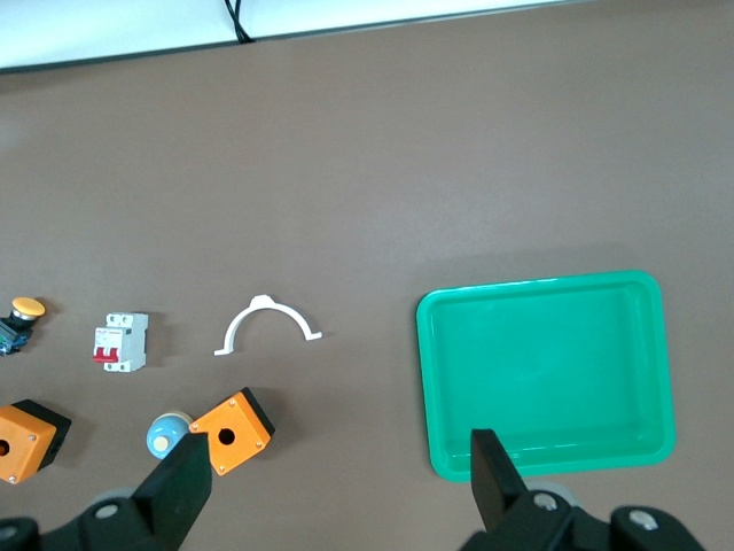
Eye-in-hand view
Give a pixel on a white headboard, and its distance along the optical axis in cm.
no white headboard in view
What's the distance to the green tray at [539, 296] from the camera position (cm)?
62.4 centimetres
